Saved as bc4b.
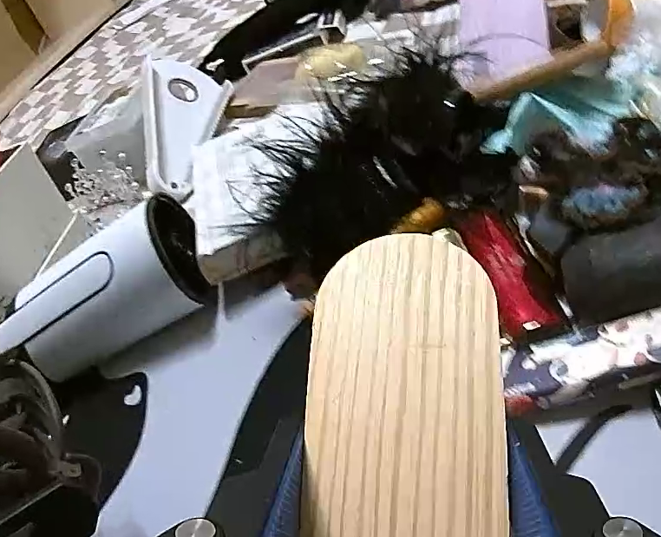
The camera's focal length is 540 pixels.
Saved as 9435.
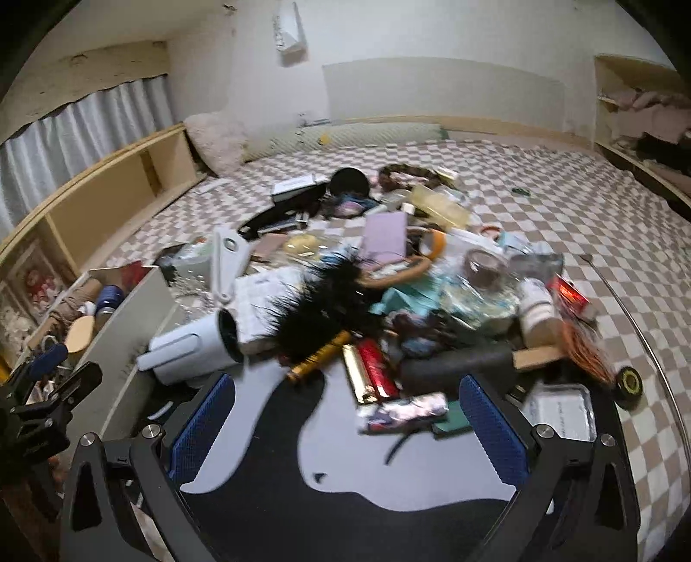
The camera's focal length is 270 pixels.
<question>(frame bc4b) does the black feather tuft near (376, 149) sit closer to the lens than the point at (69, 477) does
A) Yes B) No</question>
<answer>B) No</answer>
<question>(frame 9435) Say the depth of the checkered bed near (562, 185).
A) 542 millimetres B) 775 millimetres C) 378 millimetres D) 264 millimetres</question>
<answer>A) 542 millimetres</answer>
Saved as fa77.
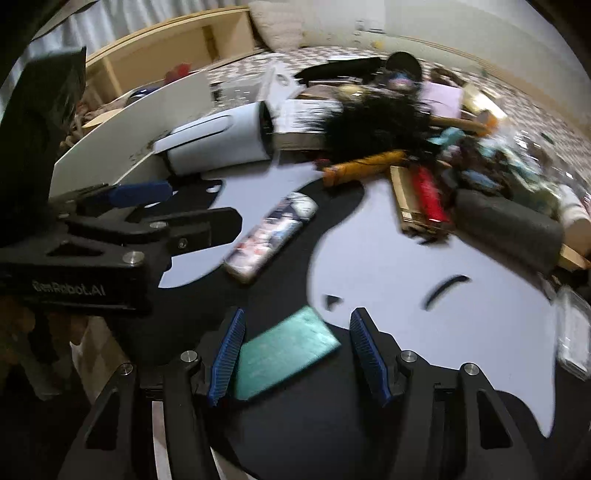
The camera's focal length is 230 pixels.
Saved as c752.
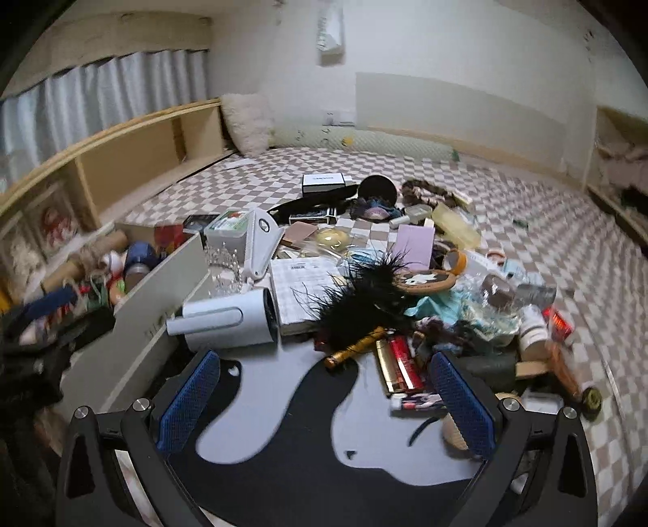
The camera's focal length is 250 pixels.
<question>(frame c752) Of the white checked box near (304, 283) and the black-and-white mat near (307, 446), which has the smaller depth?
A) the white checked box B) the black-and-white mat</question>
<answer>B) the black-and-white mat</answer>
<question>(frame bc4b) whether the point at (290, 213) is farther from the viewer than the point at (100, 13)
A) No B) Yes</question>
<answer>A) No</answer>
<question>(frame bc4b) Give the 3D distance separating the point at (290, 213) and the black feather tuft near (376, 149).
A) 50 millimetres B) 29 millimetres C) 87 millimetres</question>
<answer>A) 50 millimetres</answer>
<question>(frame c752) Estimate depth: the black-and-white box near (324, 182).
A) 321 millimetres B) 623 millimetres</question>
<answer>B) 623 millimetres</answer>
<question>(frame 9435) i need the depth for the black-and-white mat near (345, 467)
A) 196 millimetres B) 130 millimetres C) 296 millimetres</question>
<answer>A) 196 millimetres</answer>
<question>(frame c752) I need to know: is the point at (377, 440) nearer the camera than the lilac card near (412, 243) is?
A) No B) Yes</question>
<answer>B) Yes</answer>
